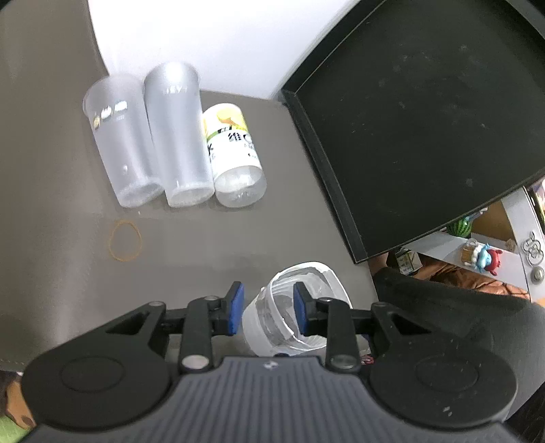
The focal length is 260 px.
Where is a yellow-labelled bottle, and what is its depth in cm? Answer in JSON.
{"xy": [235, 157], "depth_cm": 26.6}
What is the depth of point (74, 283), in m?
0.203
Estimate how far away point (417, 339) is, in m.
0.067
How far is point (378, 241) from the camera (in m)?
0.311
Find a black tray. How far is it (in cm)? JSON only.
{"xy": [426, 119], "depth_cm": 22.3}
